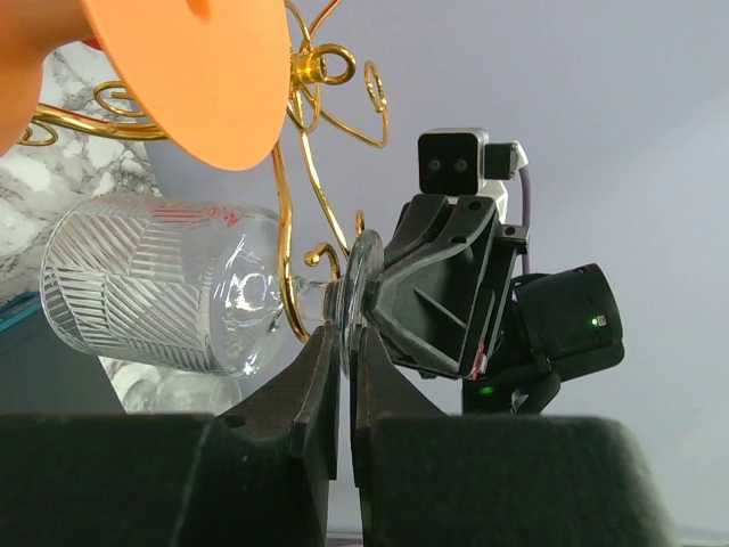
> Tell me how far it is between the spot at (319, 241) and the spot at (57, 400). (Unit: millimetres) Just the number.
350
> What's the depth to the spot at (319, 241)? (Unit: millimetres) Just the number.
619
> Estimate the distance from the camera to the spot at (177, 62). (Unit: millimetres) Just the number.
85
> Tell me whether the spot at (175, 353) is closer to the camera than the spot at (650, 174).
Yes
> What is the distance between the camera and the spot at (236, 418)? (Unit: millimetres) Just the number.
72
